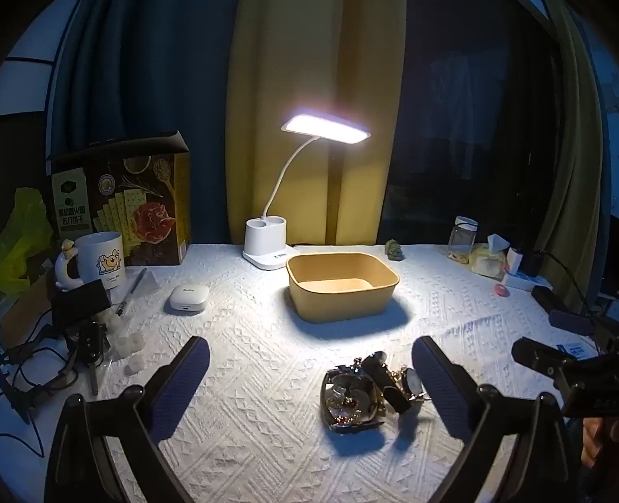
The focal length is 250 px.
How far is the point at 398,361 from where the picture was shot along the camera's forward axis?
0.903 ft

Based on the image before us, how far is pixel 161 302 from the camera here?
0.325 m

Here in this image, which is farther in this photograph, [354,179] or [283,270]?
[354,179]

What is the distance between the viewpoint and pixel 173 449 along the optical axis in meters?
0.139

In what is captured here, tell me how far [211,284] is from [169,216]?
147 millimetres

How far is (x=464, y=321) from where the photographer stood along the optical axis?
351 millimetres

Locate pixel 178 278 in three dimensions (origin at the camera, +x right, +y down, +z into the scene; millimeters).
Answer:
(-233, 46, 393)

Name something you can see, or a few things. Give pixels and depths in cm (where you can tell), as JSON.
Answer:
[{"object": "empty yellow tub", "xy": [342, 284]}, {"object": "white desk lamp", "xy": [267, 242], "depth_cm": 48.8}, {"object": "white earbud case", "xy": [187, 298], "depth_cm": 31.6}, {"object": "cracker box", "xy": [123, 201], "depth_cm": 35.1}, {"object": "mug", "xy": [96, 256], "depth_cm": 28.4}]

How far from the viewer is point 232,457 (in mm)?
147

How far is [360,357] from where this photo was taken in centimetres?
26.9

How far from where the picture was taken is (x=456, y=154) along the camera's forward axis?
0.618m

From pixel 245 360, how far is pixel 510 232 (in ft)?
3.131

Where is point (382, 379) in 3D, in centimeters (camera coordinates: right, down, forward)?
(7.3, 12.6, 21.3)

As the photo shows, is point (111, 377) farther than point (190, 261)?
No

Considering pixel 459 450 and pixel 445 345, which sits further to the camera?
pixel 445 345

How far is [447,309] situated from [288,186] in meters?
0.402

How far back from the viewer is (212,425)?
0.569 ft

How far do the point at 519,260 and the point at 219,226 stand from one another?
754 millimetres
